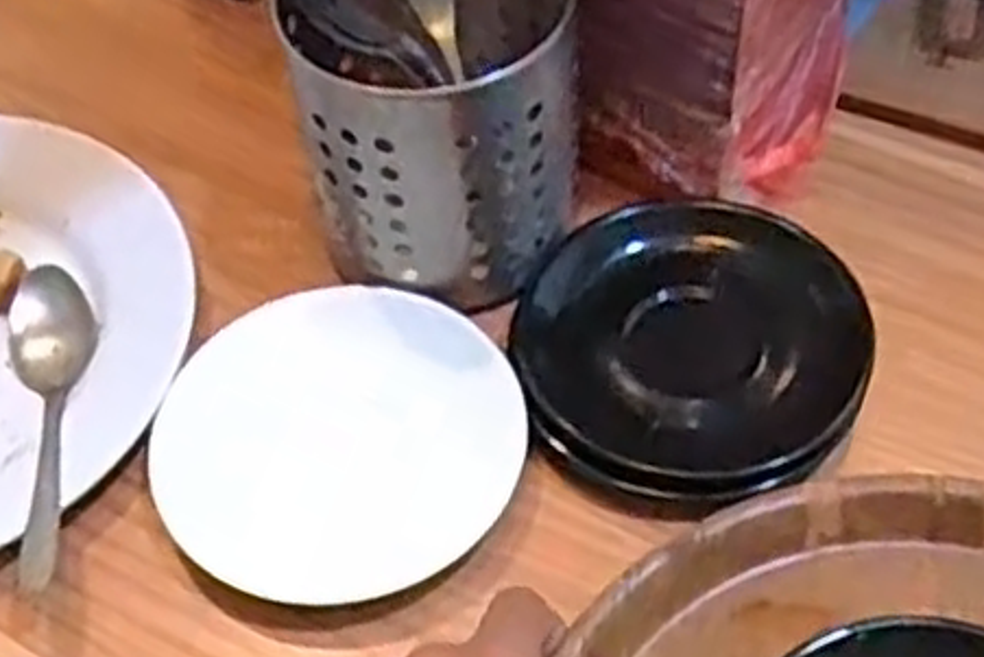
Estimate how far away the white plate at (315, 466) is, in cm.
54.4
